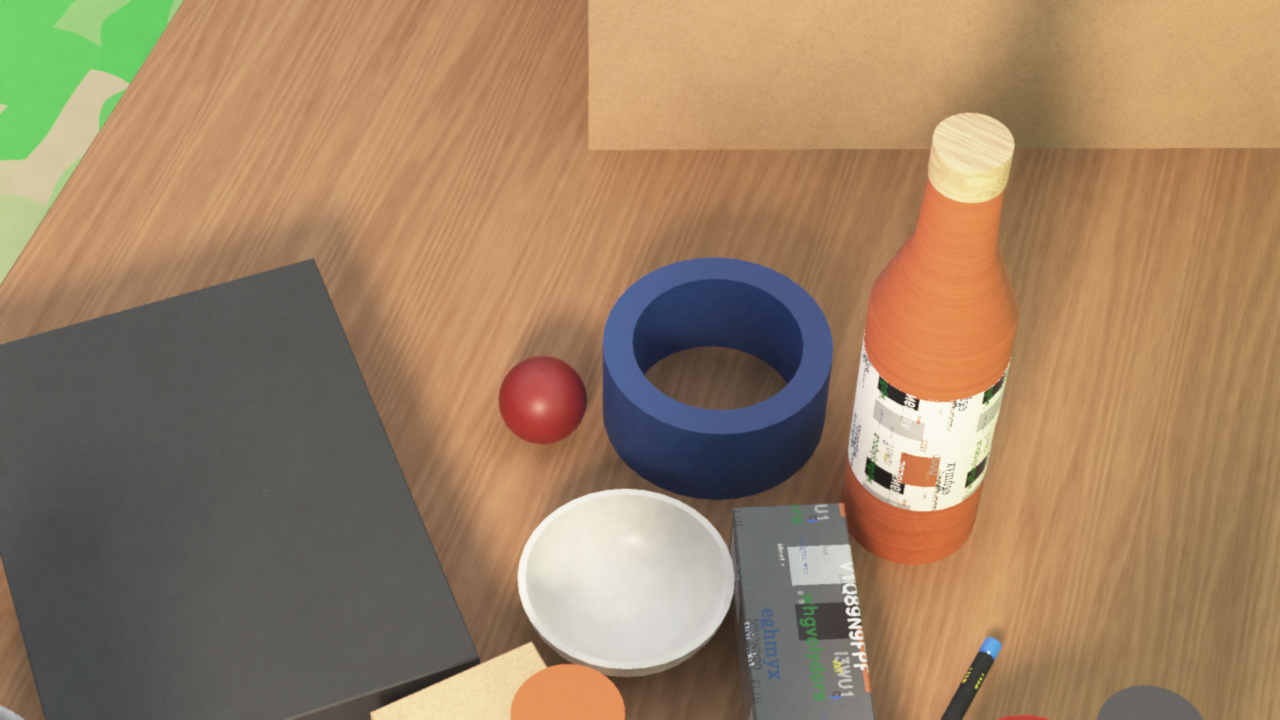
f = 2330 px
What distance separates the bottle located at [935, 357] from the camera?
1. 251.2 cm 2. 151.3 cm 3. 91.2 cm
3
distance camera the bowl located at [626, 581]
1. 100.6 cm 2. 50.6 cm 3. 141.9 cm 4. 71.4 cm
1
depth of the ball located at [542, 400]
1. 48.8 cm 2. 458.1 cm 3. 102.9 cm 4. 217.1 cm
3
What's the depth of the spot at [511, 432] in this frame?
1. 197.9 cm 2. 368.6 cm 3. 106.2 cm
3
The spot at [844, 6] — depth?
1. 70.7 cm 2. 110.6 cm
2
